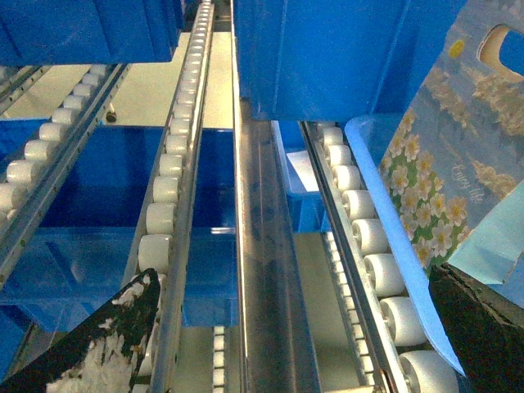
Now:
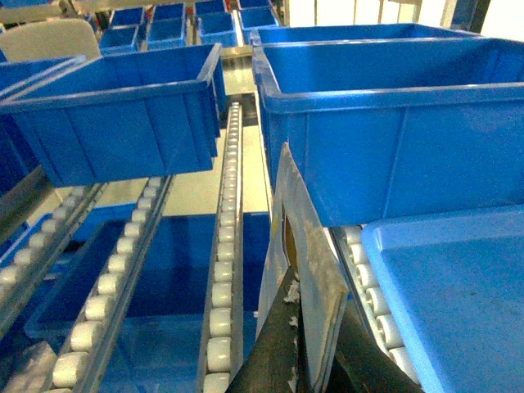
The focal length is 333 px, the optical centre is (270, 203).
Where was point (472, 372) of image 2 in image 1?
hidden
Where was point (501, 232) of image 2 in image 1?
hidden
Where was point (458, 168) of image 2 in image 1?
hidden
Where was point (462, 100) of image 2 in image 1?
out of view
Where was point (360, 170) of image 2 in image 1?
[350, 41]
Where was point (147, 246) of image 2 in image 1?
[84, 140]
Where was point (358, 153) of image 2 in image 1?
[350, 14]
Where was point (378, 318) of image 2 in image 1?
[354, 221]
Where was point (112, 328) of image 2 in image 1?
[24, 223]
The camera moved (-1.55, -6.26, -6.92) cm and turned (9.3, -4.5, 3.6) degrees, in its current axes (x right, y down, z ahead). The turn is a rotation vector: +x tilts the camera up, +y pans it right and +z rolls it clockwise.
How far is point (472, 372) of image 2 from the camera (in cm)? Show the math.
In image 1: hidden, so can't triangulate
Depth ≈ 27.3 cm
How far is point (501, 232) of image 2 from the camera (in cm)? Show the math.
In image 1: hidden, so can't triangulate
Depth ≈ 41.1 cm
